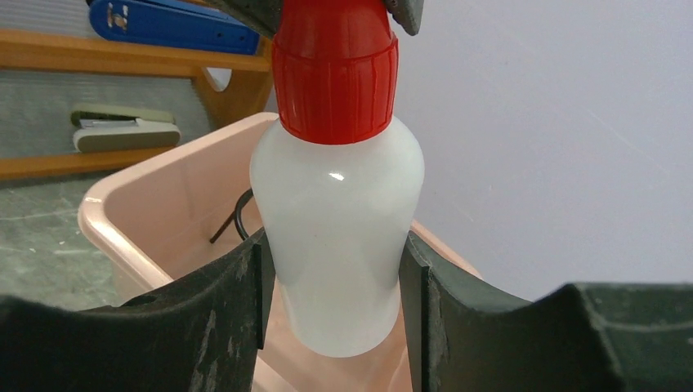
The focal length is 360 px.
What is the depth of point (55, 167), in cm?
34.9
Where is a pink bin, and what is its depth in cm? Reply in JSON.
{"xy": [154, 210], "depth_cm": 28.4}
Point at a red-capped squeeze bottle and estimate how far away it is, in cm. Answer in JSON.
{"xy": [337, 162], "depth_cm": 9.7}
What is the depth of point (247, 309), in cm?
10.5
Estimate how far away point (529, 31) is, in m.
0.36
